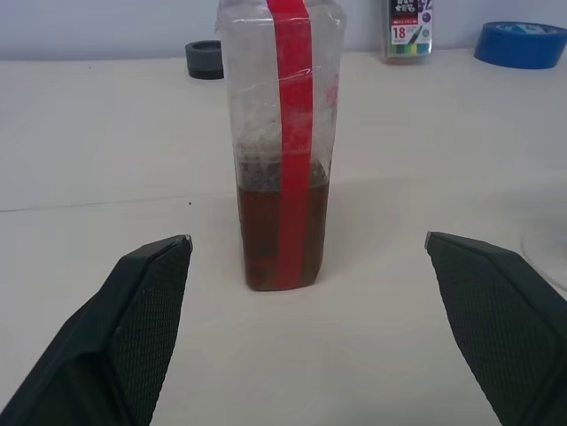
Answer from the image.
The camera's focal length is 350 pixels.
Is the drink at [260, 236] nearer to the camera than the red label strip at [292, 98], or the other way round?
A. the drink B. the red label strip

B. the red label strip

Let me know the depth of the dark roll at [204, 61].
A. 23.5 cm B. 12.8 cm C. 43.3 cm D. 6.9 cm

C. 43.3 cm

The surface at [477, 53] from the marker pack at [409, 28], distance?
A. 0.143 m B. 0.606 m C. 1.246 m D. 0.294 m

A. 0.143 m

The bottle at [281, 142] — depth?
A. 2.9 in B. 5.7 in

B. 5.7 in

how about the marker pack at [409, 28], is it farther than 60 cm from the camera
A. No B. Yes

A. No

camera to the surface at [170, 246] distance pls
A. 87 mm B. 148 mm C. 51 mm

A. 87 mm

